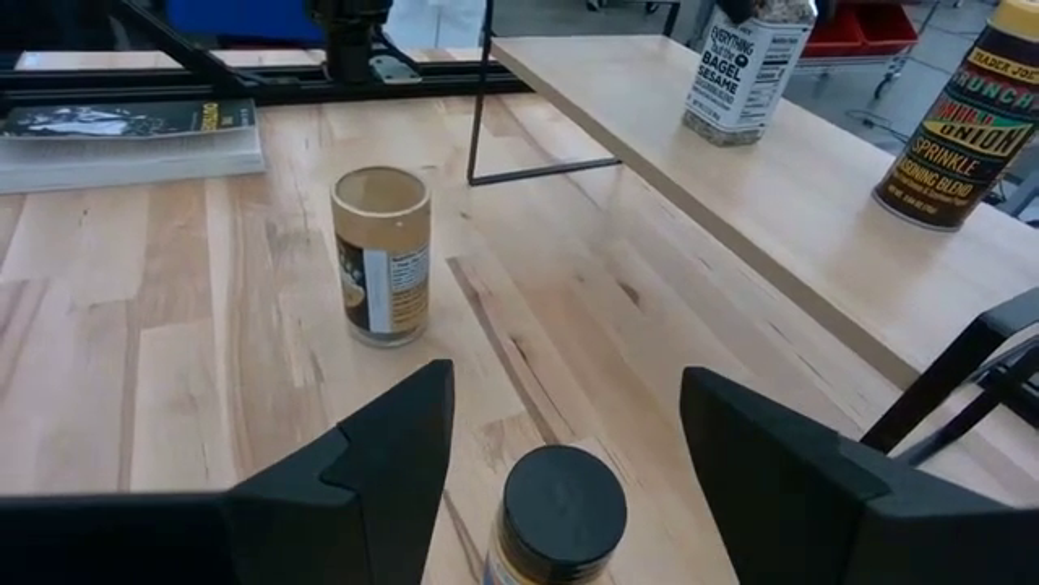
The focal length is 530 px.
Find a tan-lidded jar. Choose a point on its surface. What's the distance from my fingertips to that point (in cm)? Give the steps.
Where the fingertips would meet: at (574, 388), depth ≈ 10.9 cm
Tan-lidded jar: at (380, 195), depth ≈ 33.1 cm
Forward = object depth − fingertip depth = 33.1 − 10.9 = 22.2 cm
Right of the fingertips ≈ -10.0 cm
Down from the fingertips ≈ -8.3 cm
Total distance = √(forward² + right² + down²) = √(22.2² + (-10.0)² + (-8.3)²) = 25.7 cm
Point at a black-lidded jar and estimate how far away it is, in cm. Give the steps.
Location: (560, 520)
Edges: (499, 509), (621, 536)
Apparent span = √((621 − 499)² + (536 − 509)²) = 125 px
Actual span ≈ 4.2 cm
Depth = focal length × actual span / apparent span = 530 × 4.2 / 125 = 17.8 cm
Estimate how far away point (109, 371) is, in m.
0.326
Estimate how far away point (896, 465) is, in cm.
6.6
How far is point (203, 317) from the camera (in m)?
0.368
